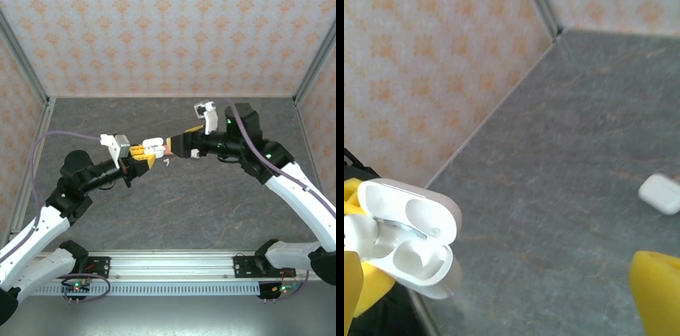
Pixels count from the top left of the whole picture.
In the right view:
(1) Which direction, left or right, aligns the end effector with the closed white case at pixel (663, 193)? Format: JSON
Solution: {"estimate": "right"}
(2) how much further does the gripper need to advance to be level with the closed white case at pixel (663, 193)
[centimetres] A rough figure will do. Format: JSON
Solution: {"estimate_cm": 27}
